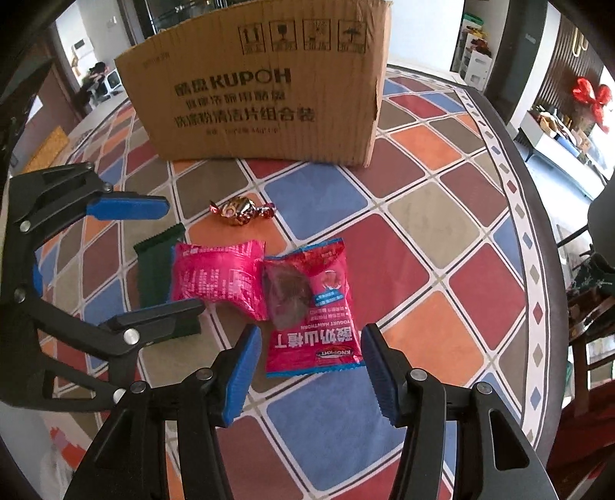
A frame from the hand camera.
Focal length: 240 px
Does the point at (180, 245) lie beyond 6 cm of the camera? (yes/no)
yes
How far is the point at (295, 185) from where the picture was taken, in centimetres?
approx. 19.3 cm
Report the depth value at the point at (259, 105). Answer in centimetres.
approx. 14.9 cm
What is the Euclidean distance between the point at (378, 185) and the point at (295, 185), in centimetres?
approx. 7.1 cm
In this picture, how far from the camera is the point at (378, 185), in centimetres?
approx. 18.9 cm
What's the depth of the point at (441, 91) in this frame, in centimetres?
approx. 29.4 cm
